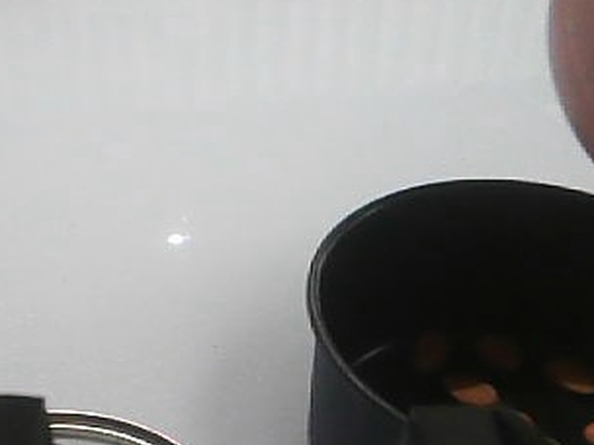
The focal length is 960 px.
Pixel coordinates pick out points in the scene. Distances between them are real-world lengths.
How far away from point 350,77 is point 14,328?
342mm

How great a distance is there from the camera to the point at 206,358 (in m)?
0.453

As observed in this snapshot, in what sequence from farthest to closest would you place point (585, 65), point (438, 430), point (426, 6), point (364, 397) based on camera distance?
point (426, 6) > point (364, 397) > point (585, 65) > point (438, 430)

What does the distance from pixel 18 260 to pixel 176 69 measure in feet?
0.805

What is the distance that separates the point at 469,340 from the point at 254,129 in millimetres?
239

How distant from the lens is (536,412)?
424 millimetres

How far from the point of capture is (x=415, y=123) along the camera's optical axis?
655 mm

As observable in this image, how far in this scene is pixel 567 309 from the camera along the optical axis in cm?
43.9

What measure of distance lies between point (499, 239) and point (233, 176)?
0.670ft

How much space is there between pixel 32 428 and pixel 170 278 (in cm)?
40.6

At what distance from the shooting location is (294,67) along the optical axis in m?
0.716

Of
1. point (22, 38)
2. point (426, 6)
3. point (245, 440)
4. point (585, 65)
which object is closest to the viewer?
point (585, 65)

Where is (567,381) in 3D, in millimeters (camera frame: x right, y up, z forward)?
(120, -71, 439)

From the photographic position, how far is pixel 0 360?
444 mm

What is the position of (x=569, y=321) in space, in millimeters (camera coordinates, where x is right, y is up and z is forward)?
(122, -44, 440)

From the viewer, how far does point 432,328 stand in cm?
46.0

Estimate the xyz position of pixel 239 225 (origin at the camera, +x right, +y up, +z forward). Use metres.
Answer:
(-0.033, -0.002, 0.545)

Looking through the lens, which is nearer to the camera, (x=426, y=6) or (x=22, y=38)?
(x=22, y=38)

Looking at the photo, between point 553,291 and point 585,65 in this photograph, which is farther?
point 553,291

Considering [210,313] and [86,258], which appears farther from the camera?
[86,258]

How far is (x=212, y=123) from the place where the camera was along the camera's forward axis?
2.103 ft

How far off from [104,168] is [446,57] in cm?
29.3

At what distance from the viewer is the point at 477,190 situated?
1.389 feet
